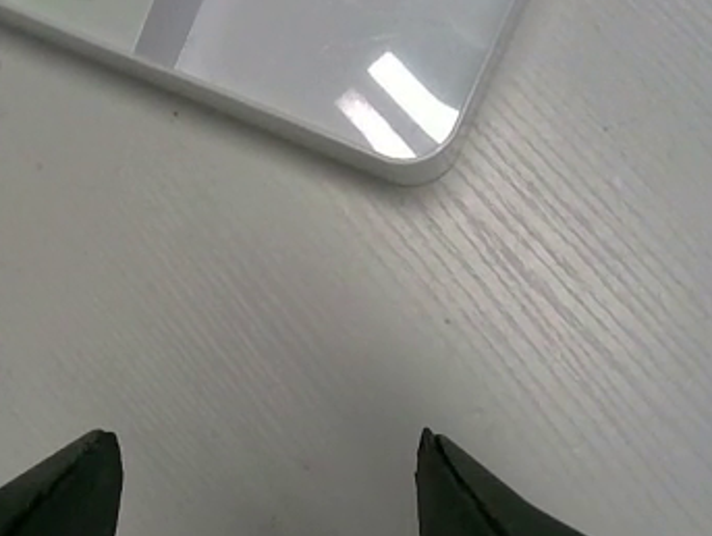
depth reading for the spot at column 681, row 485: 257mm
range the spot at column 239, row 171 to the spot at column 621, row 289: 131mm
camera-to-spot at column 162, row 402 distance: 278mm
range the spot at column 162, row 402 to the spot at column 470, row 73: 150mm
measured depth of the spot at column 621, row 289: 264mm
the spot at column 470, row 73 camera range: 273mm
